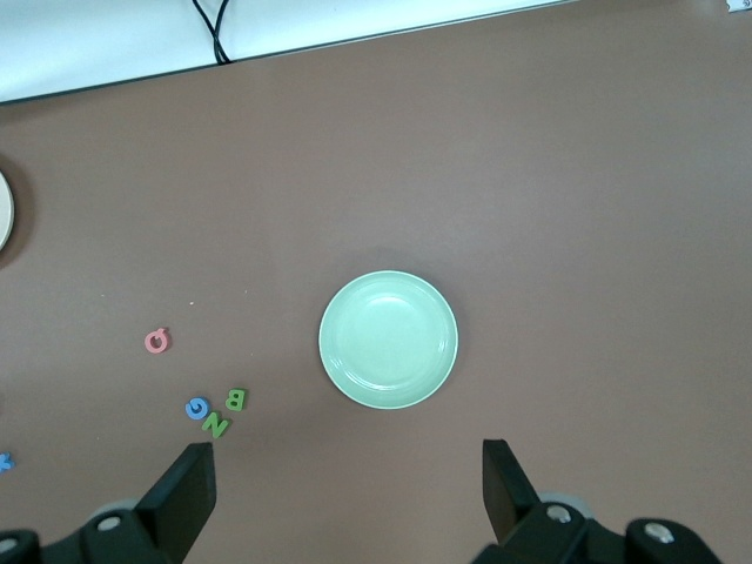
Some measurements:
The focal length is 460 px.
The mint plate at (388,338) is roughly 20 cm across.
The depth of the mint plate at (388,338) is 67 cm.
